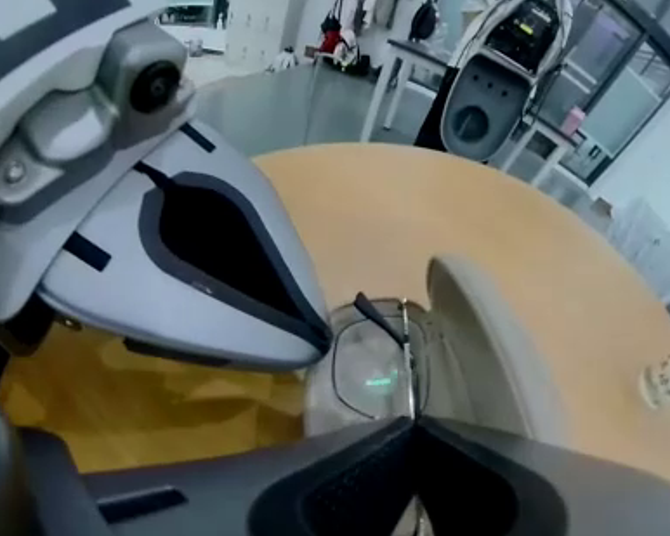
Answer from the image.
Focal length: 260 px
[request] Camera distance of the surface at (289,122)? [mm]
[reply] 2128
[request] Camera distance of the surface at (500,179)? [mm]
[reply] 363
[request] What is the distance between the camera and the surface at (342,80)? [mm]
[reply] 2950
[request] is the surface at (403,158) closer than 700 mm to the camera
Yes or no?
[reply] yes
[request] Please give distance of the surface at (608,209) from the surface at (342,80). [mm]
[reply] 4274
